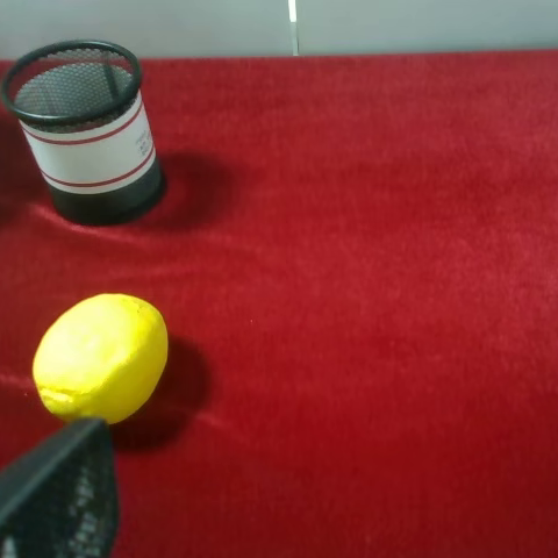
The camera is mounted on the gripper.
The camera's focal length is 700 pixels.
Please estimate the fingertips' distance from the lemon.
28.7 centimetres
